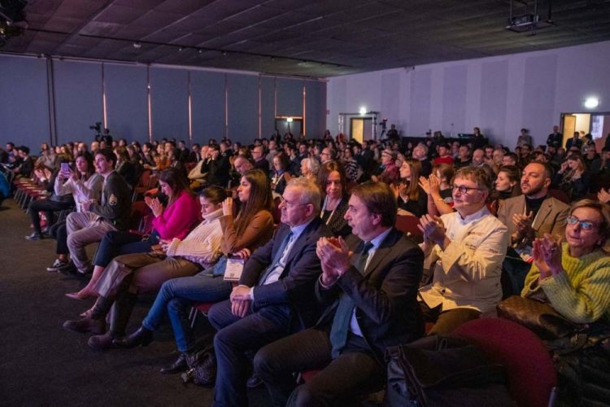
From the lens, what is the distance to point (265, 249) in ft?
9.55

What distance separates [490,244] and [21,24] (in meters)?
10.6

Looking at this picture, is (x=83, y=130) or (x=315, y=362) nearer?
(x=315, y=362)

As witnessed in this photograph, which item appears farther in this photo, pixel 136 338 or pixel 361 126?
pixel 361 126

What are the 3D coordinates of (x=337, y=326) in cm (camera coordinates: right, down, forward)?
(15, 56, 210)

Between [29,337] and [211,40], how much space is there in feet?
32.0

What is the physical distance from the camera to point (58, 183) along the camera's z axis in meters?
6.36

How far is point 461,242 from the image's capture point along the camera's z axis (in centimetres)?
254

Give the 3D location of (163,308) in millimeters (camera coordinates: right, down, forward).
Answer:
(-940, 701, 3039)

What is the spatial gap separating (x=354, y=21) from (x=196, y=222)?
706 cm

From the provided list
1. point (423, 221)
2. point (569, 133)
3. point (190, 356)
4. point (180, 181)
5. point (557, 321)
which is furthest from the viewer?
point (569, 133)

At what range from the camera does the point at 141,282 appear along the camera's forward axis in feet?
11.0

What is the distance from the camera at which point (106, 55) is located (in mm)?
14523

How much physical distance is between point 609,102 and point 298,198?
40.5 ft

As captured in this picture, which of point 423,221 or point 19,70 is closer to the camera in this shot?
point 423,221

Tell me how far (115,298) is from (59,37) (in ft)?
34.8

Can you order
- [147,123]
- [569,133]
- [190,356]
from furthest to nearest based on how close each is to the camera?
[147,123]
[569,133]
[190,356]

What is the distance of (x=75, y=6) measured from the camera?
8.53 meters

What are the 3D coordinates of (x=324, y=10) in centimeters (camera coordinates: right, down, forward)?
(36, -361, 852)

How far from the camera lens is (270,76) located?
19.2 m

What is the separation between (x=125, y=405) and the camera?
2631 millimetres

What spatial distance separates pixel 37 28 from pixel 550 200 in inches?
446

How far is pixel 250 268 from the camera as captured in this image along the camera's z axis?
2854 mm
